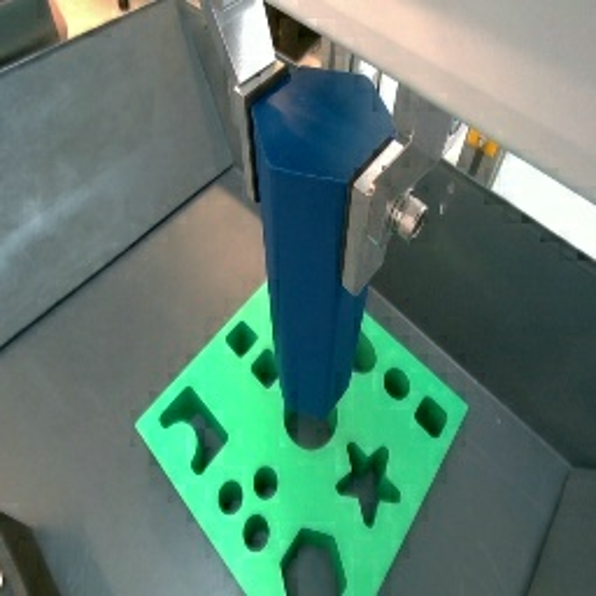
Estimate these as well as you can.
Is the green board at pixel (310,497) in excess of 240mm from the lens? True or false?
true
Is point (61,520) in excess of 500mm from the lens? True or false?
false
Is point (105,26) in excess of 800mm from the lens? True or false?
false
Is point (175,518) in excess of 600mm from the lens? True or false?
false
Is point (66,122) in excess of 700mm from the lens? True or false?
false
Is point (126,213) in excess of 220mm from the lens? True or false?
true
